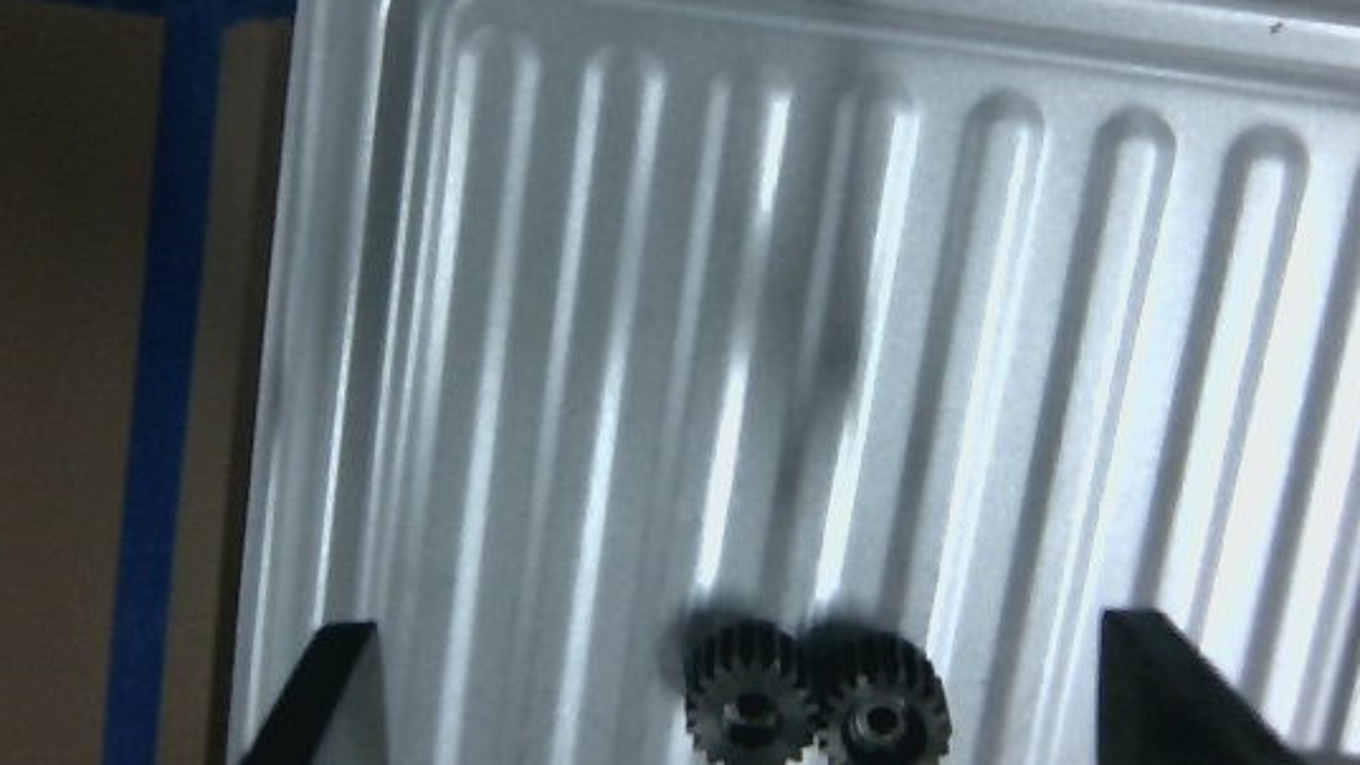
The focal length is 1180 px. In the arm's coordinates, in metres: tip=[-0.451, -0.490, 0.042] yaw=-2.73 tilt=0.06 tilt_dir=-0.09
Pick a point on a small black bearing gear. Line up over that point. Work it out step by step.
Small black bearing gear: pixel (750, 705)
Where the gripper would land: (728, 542)
Gap right in the image ≈ 0.004 m
Gap up in the image ≈ -0.024 m
Image right, in the arm's axes = (cos(yaw), sin(yaw)) = (cos(-2.73), sin(-2.73)) = (-0.916, -0.400)
Image up, in the arm's axes = (-sin(yaw), cos(yaw)) = (0.400, -0.916)
Move = gap right × image right + gap up × image up = 0.004 × (-0.916, -0.400) + (-0.024) × (0.400, -0.916) = (-0.013, 0.020) m
New position = tip + move = (-0.451, -0.490) + (-0.013, 0.020) = (-0.464, -0.470) m
Distance to move = √((-0.013)² + 0.020²) = 0.024 m
Lined up before moving (within 0.02 m)? 0.024 ≥ 0.02, so no
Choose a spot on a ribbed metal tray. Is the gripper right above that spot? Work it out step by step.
Ribbed metal tray: pixel (796, 254)
Where the gripper would land: (728, 542)
Gap right in the image ≈ 0.011 m
Gap up in the image ≈ 0.049 m
Image right, in the arm's axes = (cos(yaw), sin(yaw)) = (cos(-2.73), sin(-2.73)) = (-0.916, -0.400)
Image up, in the arm's axes = (-sin(yaw), cos(yaw)) = (0.400, -0.916)
Move = gap right × image right + gap up × image up = 0.011 × (-0.916, -0.400) + 0.049 × (0.400, -0.916) = (0.010, -0.049) m
New position = tip + move = (-0.451, -0.490) + (0.010, -0.049) = (-0.441, -0.539) m
Distance to move = √(0.010² + (-0.049)²) = 0.050 m
Lined up (within 0.02 m)? 0.050 ≥ 0.02, so no
